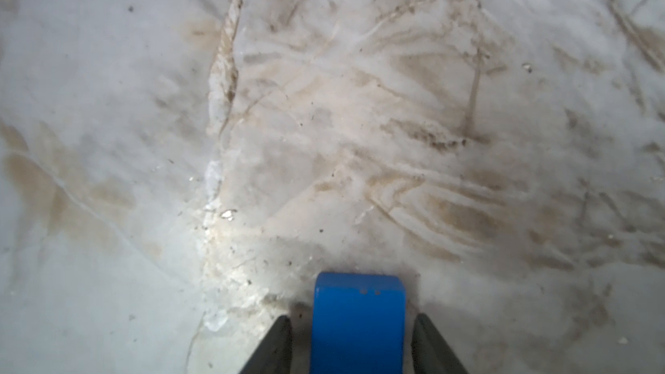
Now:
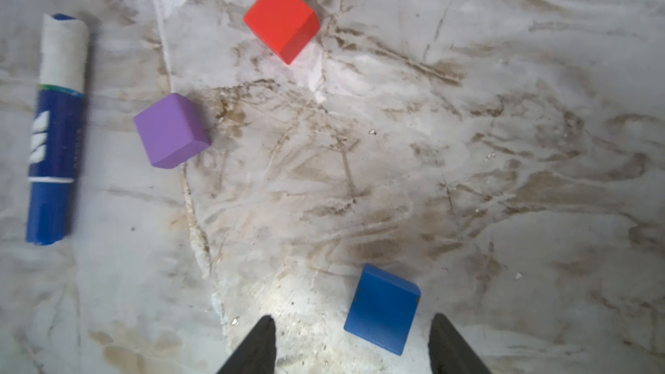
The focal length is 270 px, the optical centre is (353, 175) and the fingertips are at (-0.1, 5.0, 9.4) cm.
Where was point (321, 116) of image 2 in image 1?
[469, 8]
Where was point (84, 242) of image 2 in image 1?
out of view
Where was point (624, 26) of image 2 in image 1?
out of view
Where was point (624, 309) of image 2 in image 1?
out of view
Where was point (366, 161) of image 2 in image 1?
[502, 100]
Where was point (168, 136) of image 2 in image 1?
out of view
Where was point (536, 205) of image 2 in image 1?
out of view
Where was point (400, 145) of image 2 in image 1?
[555, 104]
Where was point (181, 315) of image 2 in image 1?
[152, 167]
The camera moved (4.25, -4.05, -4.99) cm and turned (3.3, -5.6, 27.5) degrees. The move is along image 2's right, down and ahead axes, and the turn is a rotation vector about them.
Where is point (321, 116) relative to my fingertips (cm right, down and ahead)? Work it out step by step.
Same point in image 1: (469, 8)
Lens distortion: small
With the camera's turn undone = (469, 8) rotated by (-3.3, 5.6, -27.5) degrees = (407, -16)
Parallax in y = -16 - 116 = -132 px
Pixels from centre = -16 - 175 = -191 px
Depth = (focal length * move down - pixels from centre * move ahead) / parallax = (270 * (-4.05) - (-191) * (-4.99)) / (-132) = (-1093.5 - 953.09) / (-132) = -2046.59 / (-132) = 15.5 cm
Right of the camera: about -1.8 cm
Down from the camera: about -3.2 cm
Offset = (right, down, depth) - fingertips = (-1.8, -3.2, 15.5) - (-0.1, 5.0, 9.4) = (-1.7, -8.2, 6.1) cm
Is that point where the fingertips would close? no
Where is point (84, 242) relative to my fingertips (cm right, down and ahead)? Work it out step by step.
Same point in image 1: out of view, so can't triangulate
Depth by eye: about 16.7 cm
Right of the camera: about -16.7 cm
Down from the camera: about 3.9 cm
Offset = (right, down, depth) - fingertips = (-16.7, 3.9, 16.7) - (-0.1, 5.0, 9.4) = (-16.6, -1.1, 7.3) cm
Is that point where the fingertips would close? no
